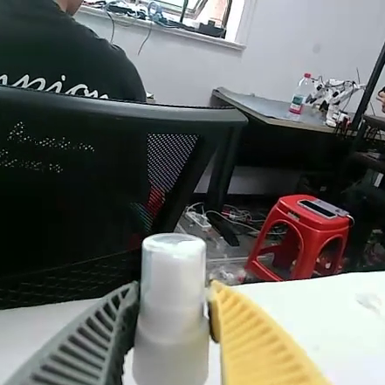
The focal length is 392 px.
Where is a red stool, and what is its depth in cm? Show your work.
Pixel: (304, 230)
Opposite edges: (262, 227), (341, 261)
Size in the image = sqrt((341 - 262)^2 + (261 - 227)^2) = 86 px
Physical size: about 37.1 cm
Distance from the camera = focal length * physical size / size in the image = 392 * 37.1 / 86 = 169.1 cm
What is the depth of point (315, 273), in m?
1.776
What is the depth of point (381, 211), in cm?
166.5
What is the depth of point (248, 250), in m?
1.990
